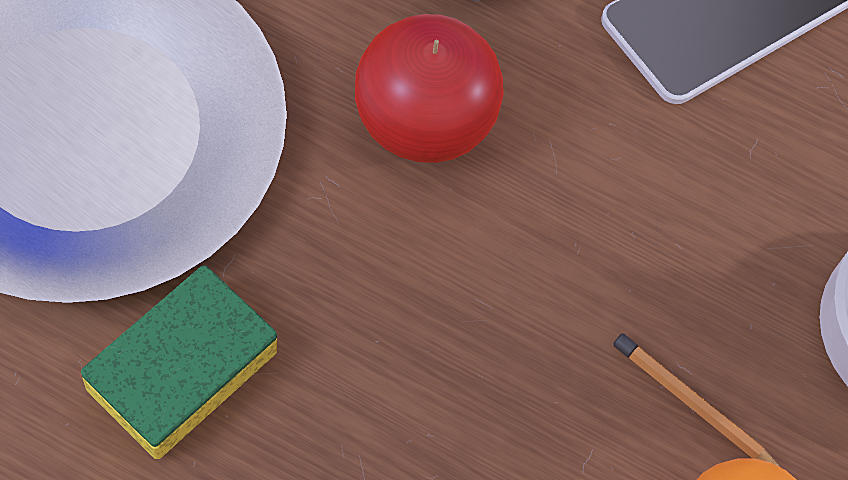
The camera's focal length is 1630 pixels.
Tell me the distance between the camera and the sponge at (180,361). Answer in meters. -> 0.839
Camera-to-pencil at (691,399) range? Answer in meters. -> 0.873
Where along the depth axis is point (801,18), counting from the camera? Answer in meters. -> 0.988
Checking: how far is point (50,151) from my camera right now? Answer in meters. -> 0.912
Can you tell if point (121,89) is more than 0.4 metres away from the camera? True or false? -> true
What's the z-distance of point (17,201) from the camera? Answer in meters. -> 0.897
